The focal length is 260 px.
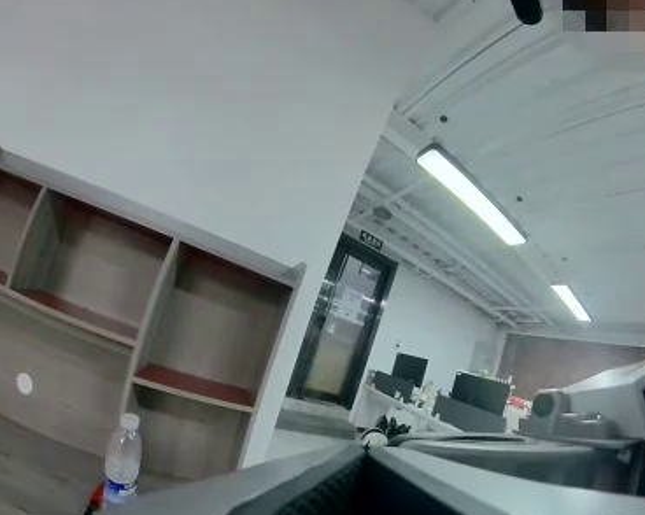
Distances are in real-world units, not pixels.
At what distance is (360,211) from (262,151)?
8.474ft

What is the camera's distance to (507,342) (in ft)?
14.457

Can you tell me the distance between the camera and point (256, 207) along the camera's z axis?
0.677 meters

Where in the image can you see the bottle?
(121, 461)

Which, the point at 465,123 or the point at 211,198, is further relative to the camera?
the point at 465,123

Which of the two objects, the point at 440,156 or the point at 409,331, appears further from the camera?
the point at 409,331

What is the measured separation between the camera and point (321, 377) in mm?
3342

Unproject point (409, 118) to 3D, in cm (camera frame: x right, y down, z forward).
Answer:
(63.2, -111.4, 196.2)

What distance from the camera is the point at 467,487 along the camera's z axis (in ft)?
0.152

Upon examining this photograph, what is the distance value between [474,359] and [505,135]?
412.7 cm

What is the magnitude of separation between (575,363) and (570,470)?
213.14 inches

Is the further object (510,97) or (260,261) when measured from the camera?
(510,97)

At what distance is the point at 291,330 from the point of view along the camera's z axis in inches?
25.85

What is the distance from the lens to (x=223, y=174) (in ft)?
2.166

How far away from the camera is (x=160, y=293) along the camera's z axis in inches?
18.38

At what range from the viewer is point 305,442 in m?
2.462

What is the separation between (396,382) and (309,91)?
312.8 cm

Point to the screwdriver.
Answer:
[93, 498]

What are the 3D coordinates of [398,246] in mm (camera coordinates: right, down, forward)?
(1044, -181, 3600)
